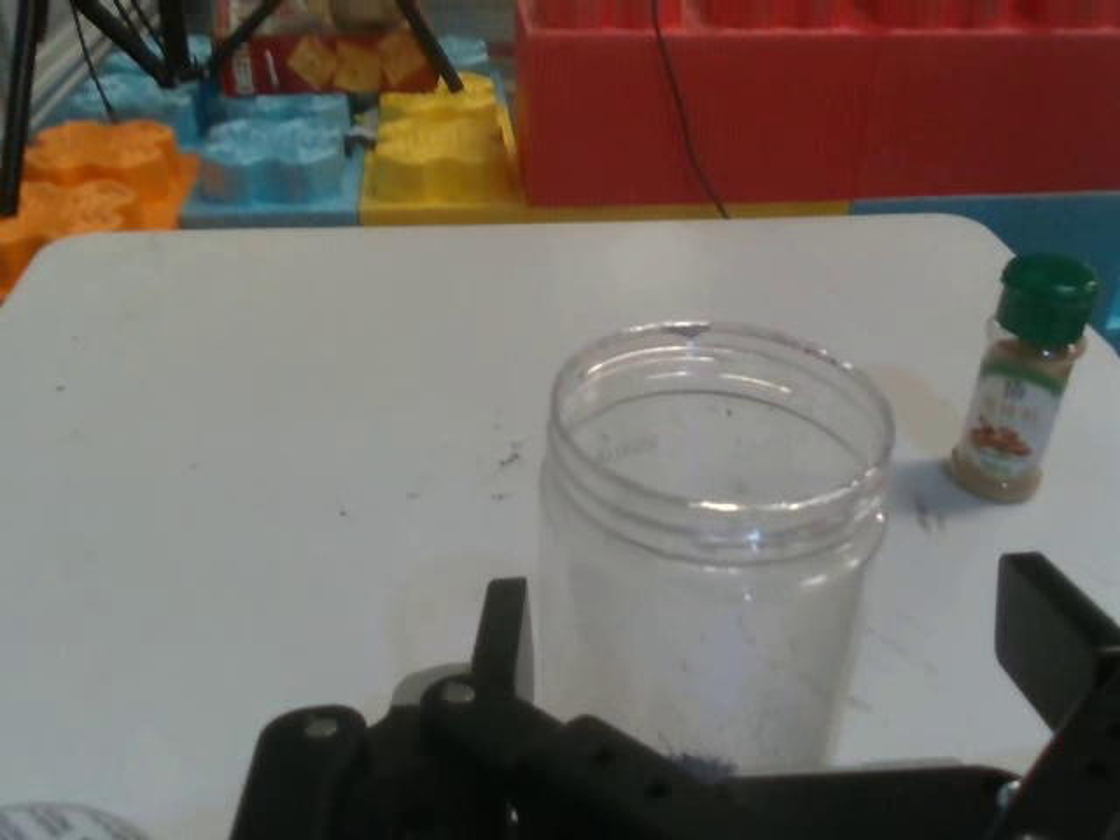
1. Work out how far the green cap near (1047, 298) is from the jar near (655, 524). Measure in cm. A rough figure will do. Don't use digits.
Twenty-nine centimetres.
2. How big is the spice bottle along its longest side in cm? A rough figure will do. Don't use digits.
Ten centimetres.
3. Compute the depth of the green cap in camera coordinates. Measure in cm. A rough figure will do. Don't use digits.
Forty centimetres.
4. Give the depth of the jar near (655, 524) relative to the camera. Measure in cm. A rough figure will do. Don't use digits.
Seventeen centimetres.
